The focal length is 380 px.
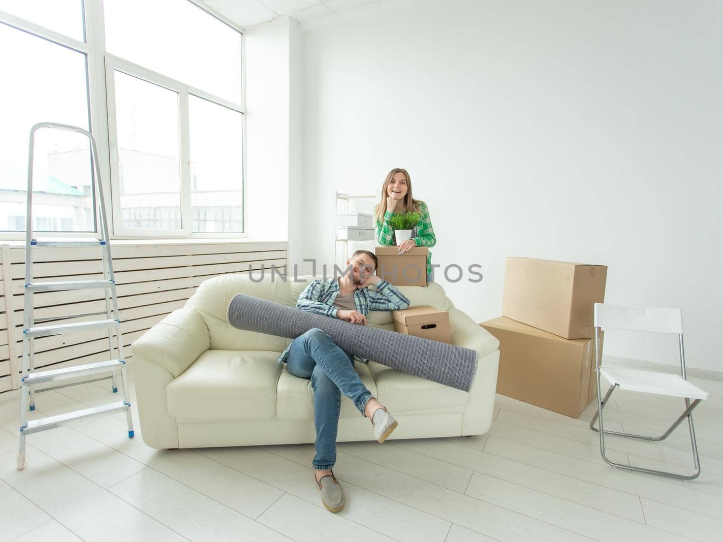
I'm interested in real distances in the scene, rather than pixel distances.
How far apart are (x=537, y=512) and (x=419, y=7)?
4.02m

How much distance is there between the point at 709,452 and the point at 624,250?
152 cm

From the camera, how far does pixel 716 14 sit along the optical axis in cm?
256

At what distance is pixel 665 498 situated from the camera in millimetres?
1566

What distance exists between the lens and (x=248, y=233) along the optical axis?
459 cm

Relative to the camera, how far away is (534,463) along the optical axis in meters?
1.78

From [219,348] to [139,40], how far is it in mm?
3005

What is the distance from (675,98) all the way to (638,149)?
39cm

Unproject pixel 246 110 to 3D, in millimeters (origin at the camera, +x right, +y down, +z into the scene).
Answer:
(-1351, -1884, 4439)

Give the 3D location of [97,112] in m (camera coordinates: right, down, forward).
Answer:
(-2.11, -1.28, 3.04)

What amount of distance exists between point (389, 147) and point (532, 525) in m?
3.30

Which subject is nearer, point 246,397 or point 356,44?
point 246,397

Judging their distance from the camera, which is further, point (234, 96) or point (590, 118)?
point (234, 96)

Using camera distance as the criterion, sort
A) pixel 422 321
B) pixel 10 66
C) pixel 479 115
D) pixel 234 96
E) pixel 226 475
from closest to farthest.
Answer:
pixel 226 475 → pixel 422 321 → pixel 10 66 → pixel 479 115 → pixel 234 96

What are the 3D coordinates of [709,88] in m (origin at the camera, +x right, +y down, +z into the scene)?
(2.42, -1.27, 2.61)

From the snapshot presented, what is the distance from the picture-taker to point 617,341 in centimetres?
305

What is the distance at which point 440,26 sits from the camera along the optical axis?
3.48 metres

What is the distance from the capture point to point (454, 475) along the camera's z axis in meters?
1.67

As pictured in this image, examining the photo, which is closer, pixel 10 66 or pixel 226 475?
pixel 226 475

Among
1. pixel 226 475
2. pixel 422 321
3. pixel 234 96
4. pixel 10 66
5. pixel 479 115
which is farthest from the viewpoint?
pixel 234 96

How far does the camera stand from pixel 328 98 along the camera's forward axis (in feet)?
13.6

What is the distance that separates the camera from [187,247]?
10.5 ft

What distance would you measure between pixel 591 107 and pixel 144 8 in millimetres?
3946
